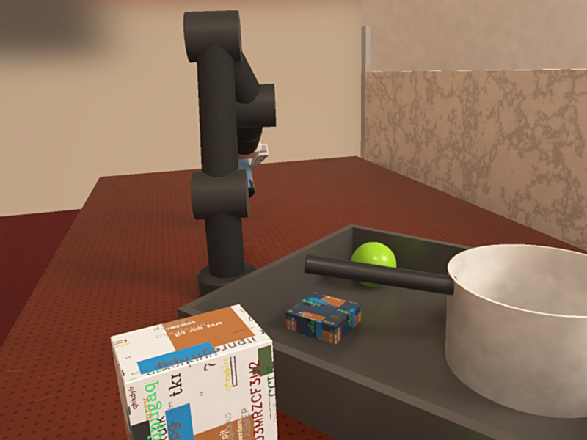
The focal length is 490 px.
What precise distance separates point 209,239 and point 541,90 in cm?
78.6

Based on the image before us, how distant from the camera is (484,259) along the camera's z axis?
0.647 metres

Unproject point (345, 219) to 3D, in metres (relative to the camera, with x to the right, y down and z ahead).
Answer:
(0.126, -0.001, 1.176)

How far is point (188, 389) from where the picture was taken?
31.3cm

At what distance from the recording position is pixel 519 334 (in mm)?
483

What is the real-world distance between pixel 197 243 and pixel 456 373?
0.636m

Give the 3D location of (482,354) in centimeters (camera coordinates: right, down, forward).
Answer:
(20.1, 14.3, 52.0)

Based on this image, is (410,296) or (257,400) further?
(410,296)

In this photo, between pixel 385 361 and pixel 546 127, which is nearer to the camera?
pixel 385 361

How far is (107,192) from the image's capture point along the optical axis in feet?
5.048

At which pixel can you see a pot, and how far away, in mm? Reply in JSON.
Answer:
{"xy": [500, 334], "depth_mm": 497}

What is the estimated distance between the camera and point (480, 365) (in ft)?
1.721

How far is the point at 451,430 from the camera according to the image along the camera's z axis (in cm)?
39.5

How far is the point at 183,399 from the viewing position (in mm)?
313

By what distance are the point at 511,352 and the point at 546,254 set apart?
19.8cm

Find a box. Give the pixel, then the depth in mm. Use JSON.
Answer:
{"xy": [323, 317], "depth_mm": 654}

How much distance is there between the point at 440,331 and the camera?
662mm

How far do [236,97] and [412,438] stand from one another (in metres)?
0.598

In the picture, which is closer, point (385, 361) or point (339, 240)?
point (385, 361)
